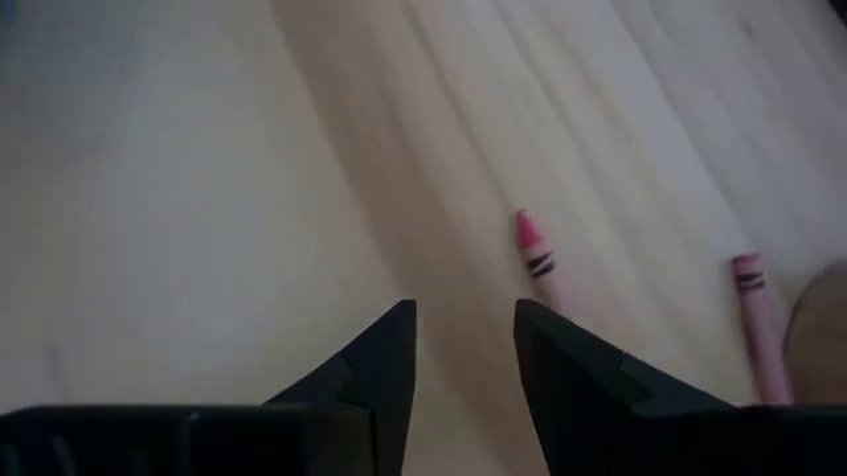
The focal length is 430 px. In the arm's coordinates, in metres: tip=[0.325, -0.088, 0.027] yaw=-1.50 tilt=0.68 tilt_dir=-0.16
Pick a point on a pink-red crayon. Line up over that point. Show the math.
Pink-red crayon: pixel (762, 339)
Going straight down, the gripper lands at: (438, 327)
Offset right in the image ≈ 0.129 m
Offset up in the image ≈ -0.002 m
Image right, in the arm's axes = (cos(yaw), sin(yaw)) = (cos(-1.50), sin(-1.50)) = (0.071, -0.997)
Image up, in the arm's axes = (-sin(yaw), cos(yaw)) = (0.997, 0.071)
Move = offset right × image right + offset up × image up = 0.129 × (0.071, -0.997) + (-0.002) × (0.997, 0.071) = (0.007, -0.129) m
New position = tip + move = (0.325, -0.088) + (0.007, -0.129) = (0.332, -0.217) m
Length of the move = √(0.007² + (-0.129)²) = 0.129 m
Lined up before the move (within 0.02 m)? 0.129 ≥ 0.02, so no
